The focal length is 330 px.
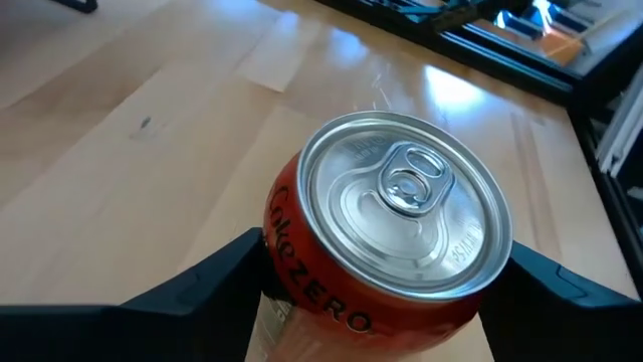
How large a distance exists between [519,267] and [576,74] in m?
0.48

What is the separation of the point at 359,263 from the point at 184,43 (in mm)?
284

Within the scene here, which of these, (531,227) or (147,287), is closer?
(147,287)

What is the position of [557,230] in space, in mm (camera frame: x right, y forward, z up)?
(199, 275, -39)

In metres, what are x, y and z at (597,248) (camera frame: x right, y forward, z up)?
(0.235, 0.277, -0.055)

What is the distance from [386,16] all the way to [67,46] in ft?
1.06

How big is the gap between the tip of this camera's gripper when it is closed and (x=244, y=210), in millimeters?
110

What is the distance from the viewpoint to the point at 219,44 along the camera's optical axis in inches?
11.54

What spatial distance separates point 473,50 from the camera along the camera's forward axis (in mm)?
396

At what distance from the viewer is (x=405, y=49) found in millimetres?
386

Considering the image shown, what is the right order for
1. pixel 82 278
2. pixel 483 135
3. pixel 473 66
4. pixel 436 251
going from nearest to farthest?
pixel 436 251
pixel 82 278
pixel 483 135
pixel 473 66

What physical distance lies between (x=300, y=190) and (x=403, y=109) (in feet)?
0.85

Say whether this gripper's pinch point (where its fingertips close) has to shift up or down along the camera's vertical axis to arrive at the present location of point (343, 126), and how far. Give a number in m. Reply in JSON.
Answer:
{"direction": "up", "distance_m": 0.036}

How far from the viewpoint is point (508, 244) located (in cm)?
7.9

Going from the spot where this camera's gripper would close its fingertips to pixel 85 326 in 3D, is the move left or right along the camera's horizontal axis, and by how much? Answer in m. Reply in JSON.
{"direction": "left", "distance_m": 0.036}

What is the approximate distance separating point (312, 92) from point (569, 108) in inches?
13.82

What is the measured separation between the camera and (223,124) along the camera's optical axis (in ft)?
0.78

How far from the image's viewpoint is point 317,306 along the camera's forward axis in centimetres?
7.6

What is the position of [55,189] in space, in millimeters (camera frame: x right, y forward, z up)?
(-148, 177, -3)

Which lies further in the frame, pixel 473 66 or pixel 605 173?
pixel 473 66

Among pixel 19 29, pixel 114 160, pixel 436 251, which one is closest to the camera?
pixel 436 251

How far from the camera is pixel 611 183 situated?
0.34 meters

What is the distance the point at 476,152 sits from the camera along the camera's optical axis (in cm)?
30.6

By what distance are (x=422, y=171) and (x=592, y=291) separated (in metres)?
0.04

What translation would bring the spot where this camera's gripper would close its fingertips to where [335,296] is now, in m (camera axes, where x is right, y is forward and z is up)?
(-0.008, -0.036, -0.006)

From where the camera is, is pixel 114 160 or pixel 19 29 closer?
pixel 114 160

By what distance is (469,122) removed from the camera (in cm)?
33.4
